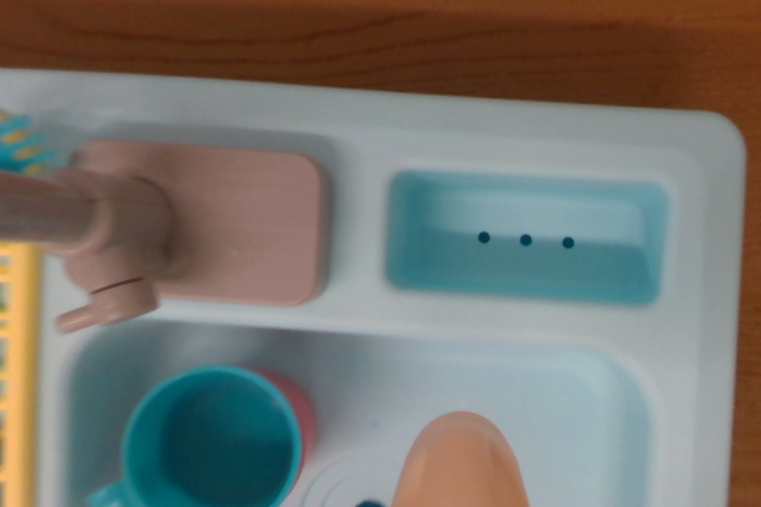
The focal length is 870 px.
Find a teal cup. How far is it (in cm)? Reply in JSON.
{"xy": [220, 437], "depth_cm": 34.2}
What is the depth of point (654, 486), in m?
0.293
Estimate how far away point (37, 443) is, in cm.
30.2
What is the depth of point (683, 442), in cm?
29.0
